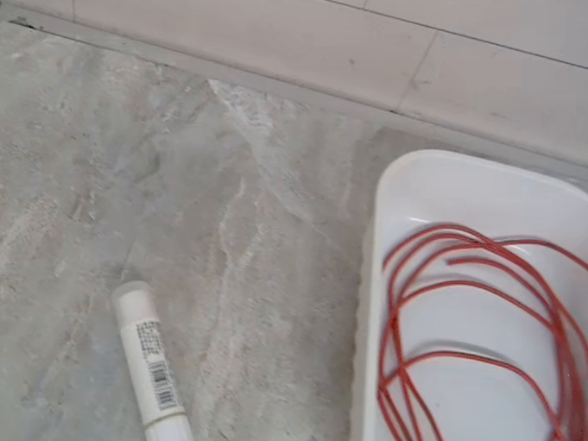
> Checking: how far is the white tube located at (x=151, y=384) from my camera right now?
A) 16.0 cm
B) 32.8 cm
B)
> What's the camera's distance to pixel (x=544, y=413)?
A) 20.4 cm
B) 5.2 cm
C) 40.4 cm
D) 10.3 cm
C)
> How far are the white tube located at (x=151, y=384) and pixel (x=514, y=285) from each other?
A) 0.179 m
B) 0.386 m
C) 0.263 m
C)
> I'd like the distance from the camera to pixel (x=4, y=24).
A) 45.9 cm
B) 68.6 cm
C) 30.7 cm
A)
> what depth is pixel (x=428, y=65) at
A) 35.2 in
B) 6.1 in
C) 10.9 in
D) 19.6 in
D)
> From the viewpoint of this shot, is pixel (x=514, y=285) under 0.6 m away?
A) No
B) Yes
B)
